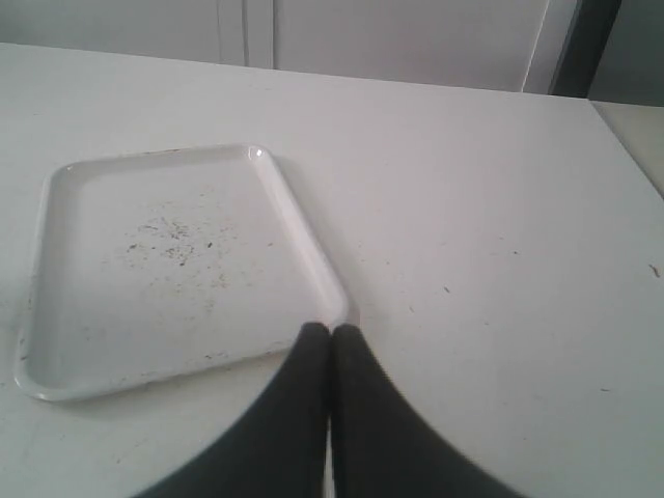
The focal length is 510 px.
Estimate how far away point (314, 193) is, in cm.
46.2
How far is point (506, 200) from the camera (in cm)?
46.4
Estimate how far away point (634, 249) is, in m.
0.414
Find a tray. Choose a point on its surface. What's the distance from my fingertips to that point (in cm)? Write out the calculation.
Where the fingertips would meet: at (328, 362), depth ≈ 12.0 cm
Tray: at (63, 341), depth ≈ 31.7 cm
Forward = object depth - fingertip depth = 31.7 - 12.0 = 19.7 cm
Right of the fingertips ≈ -16.3 cm
Down from the fingertips ≈ 3.9 cm
Distance = sqrt(forward^2 + right^2 + down^2) = sqrt(19.7^2 + (-16.3)^2 + 3.9^2) = 25.9 cm
